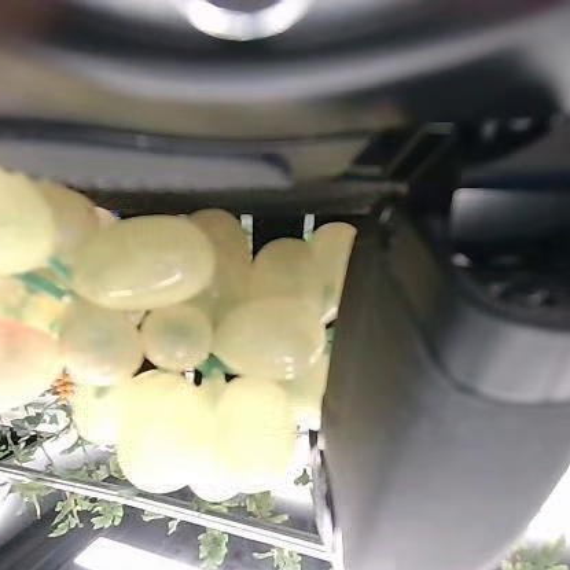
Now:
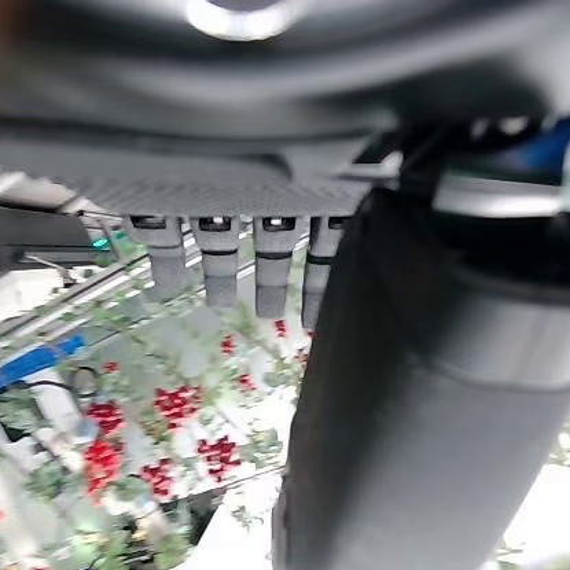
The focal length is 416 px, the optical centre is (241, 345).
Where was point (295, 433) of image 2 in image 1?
on the gripper
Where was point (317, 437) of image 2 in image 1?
on the gripper
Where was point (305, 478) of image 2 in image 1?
on the gripper
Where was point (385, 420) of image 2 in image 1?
on the gripper
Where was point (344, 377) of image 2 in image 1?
on the gripper
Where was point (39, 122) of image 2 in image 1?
on the gripper
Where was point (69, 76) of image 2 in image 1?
on the gripper
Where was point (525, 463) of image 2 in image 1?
on the gripper
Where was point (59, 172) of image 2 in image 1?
on the gripper
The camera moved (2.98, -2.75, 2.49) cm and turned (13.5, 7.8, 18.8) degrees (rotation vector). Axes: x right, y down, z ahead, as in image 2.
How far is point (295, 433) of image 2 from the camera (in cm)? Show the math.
Same point in image 1: it moves with the camera, so can't triangulate
Depth by eye ~ 9.0 cm
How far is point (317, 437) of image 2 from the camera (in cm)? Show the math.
Same point in image 1: it moves with the camera, so can't triangulate
Depth by eye ~ 8.0 cm
